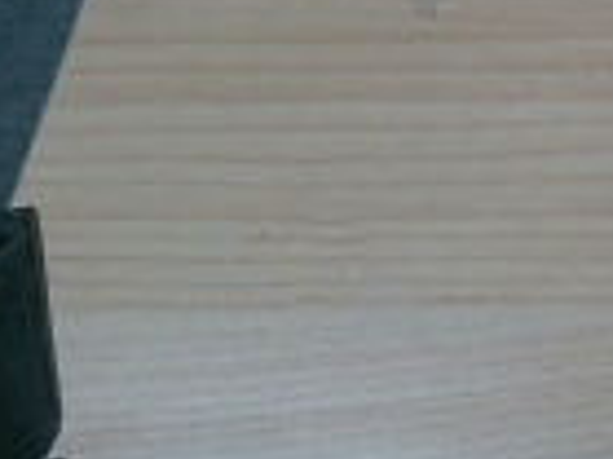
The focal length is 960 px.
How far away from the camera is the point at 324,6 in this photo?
0.229 m

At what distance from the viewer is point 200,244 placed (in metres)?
0.177

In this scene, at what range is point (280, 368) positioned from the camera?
0.515 ft

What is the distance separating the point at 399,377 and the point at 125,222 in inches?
2.40

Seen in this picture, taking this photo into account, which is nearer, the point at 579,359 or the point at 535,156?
the point at 579,359

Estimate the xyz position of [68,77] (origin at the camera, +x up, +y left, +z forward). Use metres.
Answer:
(0.033, 0.051, 0.215)

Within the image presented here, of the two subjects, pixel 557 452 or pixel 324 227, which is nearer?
pixel 557 452

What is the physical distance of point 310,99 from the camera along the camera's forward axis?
20.5 cm

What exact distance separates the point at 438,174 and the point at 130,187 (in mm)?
60

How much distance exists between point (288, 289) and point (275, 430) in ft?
0.094

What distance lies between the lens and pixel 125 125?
0.661 ft

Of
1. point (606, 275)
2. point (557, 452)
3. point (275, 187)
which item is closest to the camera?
point (557, 452)

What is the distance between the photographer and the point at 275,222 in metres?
0.180

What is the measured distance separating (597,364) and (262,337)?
0.055 meters

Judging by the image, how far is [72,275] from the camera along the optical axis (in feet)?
0.572

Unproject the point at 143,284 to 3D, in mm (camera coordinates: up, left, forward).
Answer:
(-10, 28, 171)

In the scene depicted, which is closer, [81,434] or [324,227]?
[81,434]

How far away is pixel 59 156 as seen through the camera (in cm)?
19.7

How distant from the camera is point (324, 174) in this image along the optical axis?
7.42 inches

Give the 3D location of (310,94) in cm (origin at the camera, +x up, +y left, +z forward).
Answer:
(2.9, -0.1, 20.5)

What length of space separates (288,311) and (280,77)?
0.066m

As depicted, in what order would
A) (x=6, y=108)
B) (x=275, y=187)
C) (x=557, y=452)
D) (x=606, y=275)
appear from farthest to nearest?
(x=6, y=108), (x=275, y=187), (x=606, y=275), (x=557, y=452)

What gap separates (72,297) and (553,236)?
8.6cm
